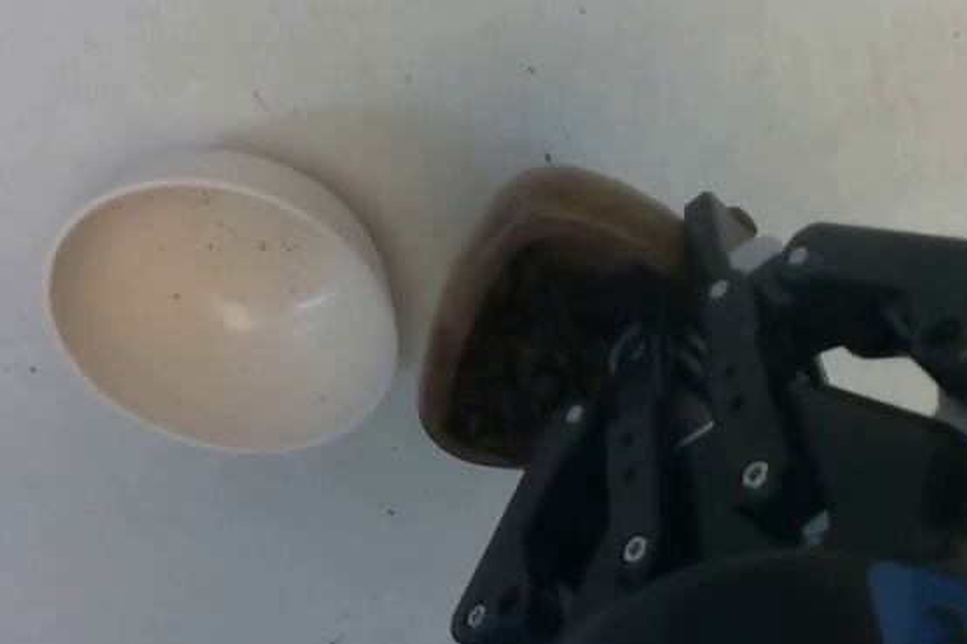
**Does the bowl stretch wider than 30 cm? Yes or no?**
no

